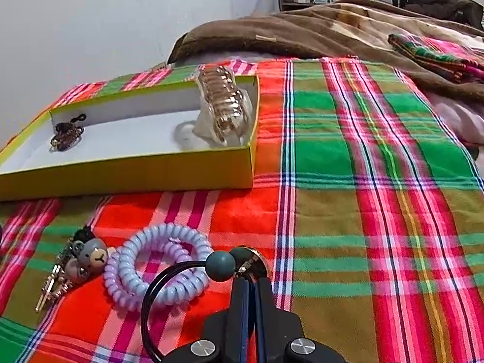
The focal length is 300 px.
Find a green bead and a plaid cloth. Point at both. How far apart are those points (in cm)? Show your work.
Green bead: at (221, 266), depth: about 12.4 cm
Plaid cloth: at (377, 226), depth: about 17.5 cm
Gap in the image plane: about 9.2 cm
Depth gap = 17.5 - 12.4 = 5.1 cm
Straight-line distance = sqrt(gap in the image plane^2 + depth gap^2) = sqrt(9.2^2 + 5.1^2) = 10.5 cm
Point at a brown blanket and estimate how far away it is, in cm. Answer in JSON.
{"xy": [349, 33], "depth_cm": 63.4}
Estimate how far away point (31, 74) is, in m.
0.717
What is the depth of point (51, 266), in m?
0.175
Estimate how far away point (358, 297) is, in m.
0.143
